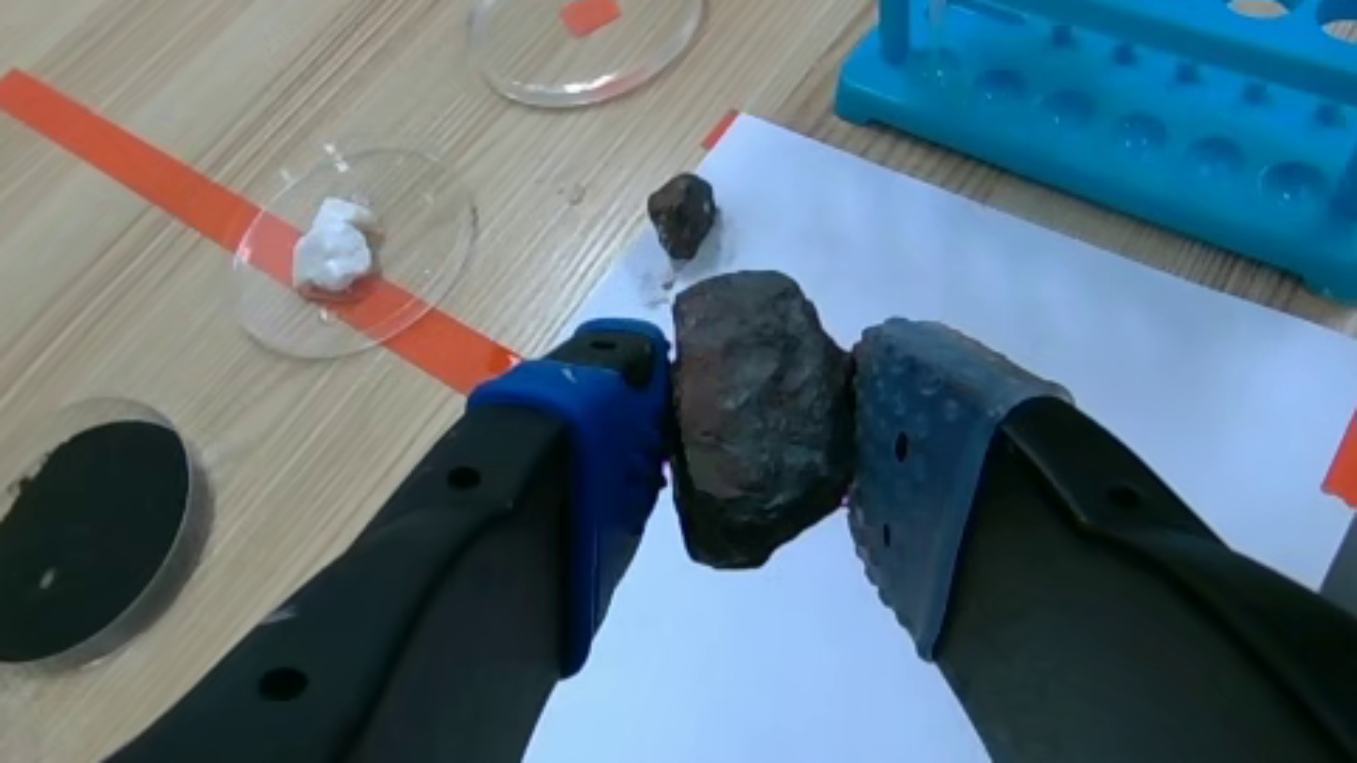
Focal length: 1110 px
<question>Planning a pinch grasp on the rough dark mineral seen at 767,412: how wide is it? Use a full sentence.</question>
<answer>The span of the rough dark mineral seen at 767,412 from edge to edge is 2.2 centimetres.</answer>
<question>The rough dark mineral seen at 767,412 — real length? Use a full sentence.</question>
<answer>The actual length of the rough dark mineral seen at 767,412 is close to 3.7 centimetres.</answer>
<question>What is the distance between the grey rock seen at 685,212 and the rough dark mineral seen at 767,412, measured point to point? Use a full sentence.</question>
<answer>The rough dark mineral seen at 767,412 lies at a distance from the grey rock seen at 685,212 of about 21.5 centimetres.</answer>
<question>The rough dark mineral seen at 767,412 and the grey rock seen at 685,212: which one is nearer to the camera? Use a full sentence.</question>
<answer>Looking at the rough dark mineral seen at 767,412 and the grey rock seen at 685,212, what sits nearer the lens is the rough dark mineral.</answer>
